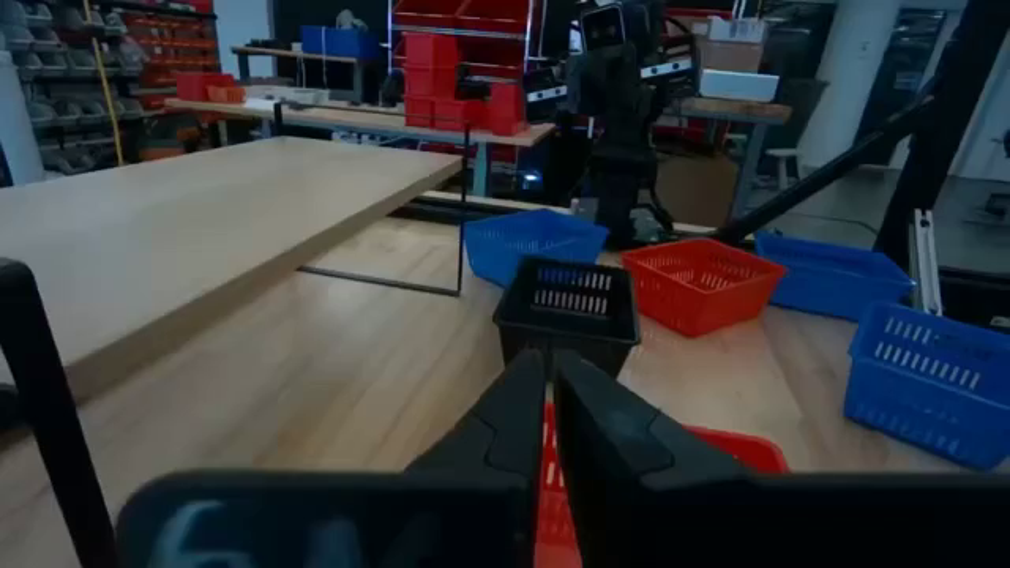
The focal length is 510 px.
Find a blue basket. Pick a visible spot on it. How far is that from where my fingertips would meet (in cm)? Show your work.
Where the fingertips would meet: pixel (555, 378), depth ≈ 11.0 cm
Blue basket: pixel (531, 237), depth ≈ 66.8 cm
Ahead = object depth - fingertip depth = 66.8 - 11.0 = 55.8 cm
Right of the fingertips ≈ 1.9 cm
Down from the fingertips ≈ -8.6 cm
Distance = √(ahead² + right² + down²) = √(55.8² + 1.9² + (-8.6)²) = 56.5 cm
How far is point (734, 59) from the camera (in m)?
2.30
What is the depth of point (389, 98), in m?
3.52
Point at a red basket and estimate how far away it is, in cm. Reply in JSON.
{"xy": [696, 265], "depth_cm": 61.9}
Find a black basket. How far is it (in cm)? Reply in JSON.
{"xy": [565, 306], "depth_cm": 52.4}
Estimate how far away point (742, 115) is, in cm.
202.9
